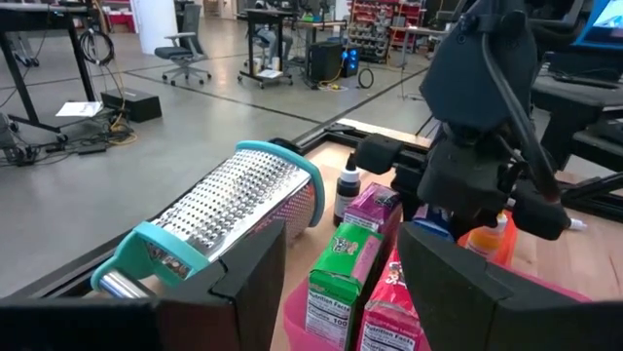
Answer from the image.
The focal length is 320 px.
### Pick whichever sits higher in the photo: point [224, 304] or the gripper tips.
The gripper tips.

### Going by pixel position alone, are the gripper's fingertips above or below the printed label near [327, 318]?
Above.

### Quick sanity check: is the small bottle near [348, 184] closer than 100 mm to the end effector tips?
No.

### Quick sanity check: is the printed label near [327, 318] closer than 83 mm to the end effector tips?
No.

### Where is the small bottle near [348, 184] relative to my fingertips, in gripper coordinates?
Right by 38 mm, then down by 104 mm, then forward by 318 mm.

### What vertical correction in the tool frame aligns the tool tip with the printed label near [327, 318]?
Down by 130 mm.

